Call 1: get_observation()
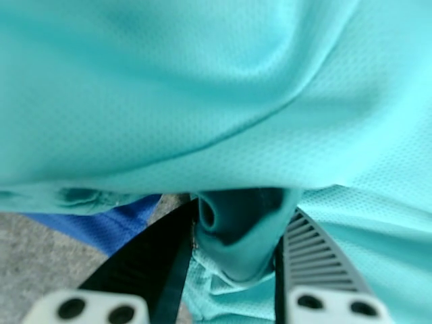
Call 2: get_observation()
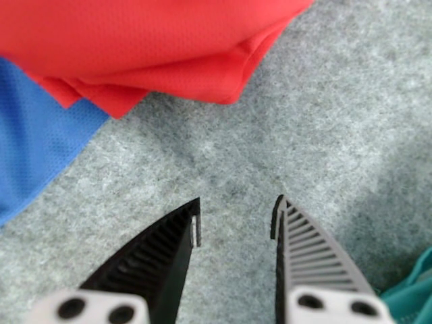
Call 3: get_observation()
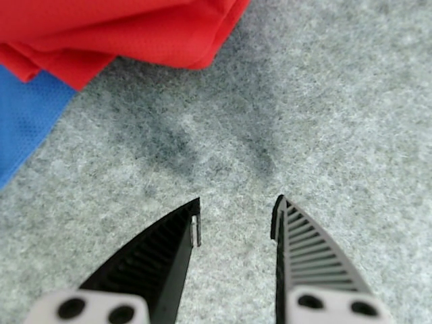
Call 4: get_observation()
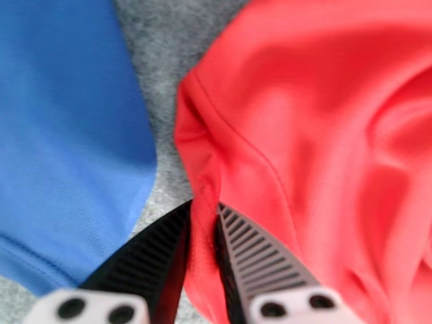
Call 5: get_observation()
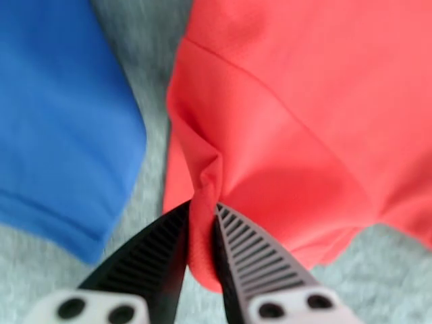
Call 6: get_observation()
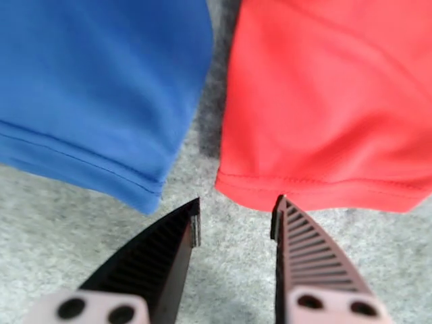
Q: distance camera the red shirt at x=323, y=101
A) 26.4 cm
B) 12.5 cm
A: B
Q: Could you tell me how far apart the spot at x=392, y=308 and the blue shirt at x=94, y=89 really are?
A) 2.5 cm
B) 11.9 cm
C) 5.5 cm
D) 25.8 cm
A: D
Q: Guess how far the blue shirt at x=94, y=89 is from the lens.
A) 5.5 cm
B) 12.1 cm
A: B
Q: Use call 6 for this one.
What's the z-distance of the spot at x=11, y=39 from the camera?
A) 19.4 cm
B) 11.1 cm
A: B
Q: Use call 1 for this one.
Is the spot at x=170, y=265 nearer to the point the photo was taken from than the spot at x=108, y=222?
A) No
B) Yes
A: B
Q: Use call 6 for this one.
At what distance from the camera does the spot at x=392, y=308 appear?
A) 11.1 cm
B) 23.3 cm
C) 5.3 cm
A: B
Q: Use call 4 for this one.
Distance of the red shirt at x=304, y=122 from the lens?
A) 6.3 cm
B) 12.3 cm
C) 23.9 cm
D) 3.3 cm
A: B
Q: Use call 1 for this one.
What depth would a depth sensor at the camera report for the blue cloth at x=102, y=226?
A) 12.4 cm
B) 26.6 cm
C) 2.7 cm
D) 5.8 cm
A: A
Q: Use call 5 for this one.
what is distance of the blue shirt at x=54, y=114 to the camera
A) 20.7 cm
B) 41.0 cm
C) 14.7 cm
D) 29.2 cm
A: C
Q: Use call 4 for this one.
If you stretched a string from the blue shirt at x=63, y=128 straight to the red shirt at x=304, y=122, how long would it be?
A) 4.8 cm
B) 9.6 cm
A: B
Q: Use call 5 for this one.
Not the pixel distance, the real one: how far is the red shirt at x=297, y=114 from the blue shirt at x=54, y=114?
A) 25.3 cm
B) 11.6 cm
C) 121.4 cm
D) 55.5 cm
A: B
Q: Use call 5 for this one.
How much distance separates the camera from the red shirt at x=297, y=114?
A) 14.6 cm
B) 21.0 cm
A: A
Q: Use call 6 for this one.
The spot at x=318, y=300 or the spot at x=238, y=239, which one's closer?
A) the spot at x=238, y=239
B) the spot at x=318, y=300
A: B
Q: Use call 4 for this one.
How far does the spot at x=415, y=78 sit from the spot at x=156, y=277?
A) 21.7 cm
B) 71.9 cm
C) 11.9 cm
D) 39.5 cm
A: C
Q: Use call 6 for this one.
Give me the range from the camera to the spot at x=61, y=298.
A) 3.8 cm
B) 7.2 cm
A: B
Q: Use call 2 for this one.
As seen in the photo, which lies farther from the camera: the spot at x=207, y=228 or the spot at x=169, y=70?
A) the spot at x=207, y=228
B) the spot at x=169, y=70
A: A
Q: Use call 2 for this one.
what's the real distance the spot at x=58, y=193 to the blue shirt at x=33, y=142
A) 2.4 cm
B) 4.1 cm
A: A
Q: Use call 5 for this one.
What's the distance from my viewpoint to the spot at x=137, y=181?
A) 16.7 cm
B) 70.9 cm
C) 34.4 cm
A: A
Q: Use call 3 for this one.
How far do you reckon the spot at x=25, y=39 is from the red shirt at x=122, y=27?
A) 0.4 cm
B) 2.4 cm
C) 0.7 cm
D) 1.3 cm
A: B
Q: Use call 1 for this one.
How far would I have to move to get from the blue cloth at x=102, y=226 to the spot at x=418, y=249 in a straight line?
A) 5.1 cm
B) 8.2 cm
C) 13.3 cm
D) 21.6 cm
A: C
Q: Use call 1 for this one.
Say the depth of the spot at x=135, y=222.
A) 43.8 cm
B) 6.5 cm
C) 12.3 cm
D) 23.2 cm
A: C
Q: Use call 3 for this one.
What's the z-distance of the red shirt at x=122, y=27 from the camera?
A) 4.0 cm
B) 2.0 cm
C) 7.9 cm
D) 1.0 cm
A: C
